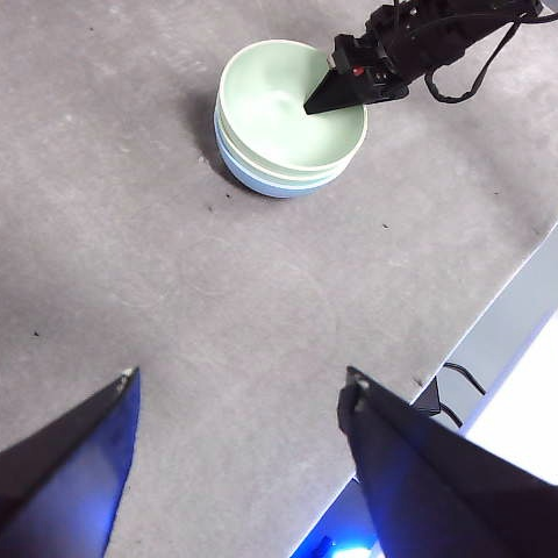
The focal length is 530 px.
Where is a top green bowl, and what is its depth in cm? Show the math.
Position in the image: (269, 81)
Edges: (243, 49), (330, 168)
Apparent size = sqrt((330 - 243)^2 + (168 - 49)^2) = 147 px
Physical size ≈ 13.6 cm
Depth = focal length * physical size / apparent size = 530 * 13.6 / 147 = 49.0 cm
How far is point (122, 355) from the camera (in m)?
0.427
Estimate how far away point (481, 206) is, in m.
0.589
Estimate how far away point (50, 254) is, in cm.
44.9
